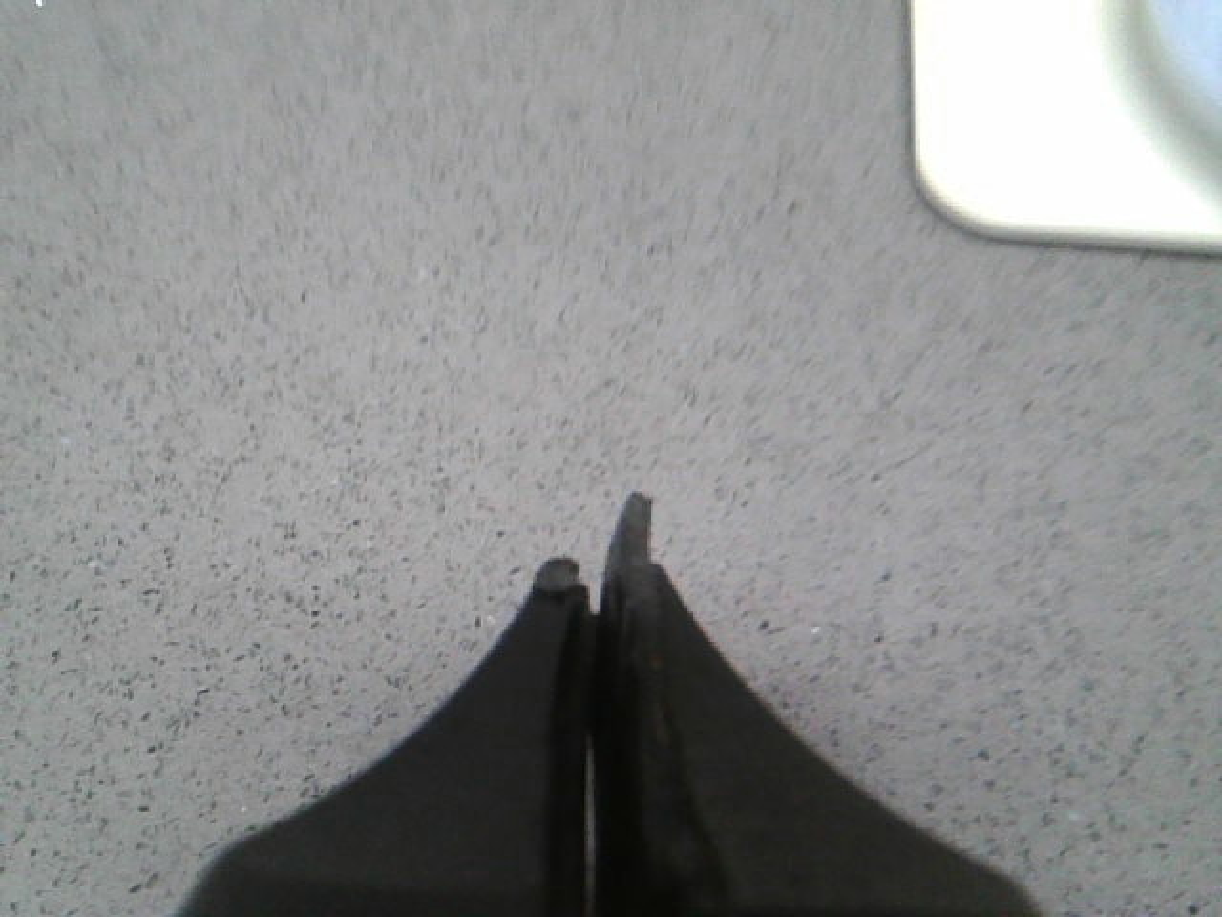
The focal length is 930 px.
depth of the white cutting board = 37.4 centimeters
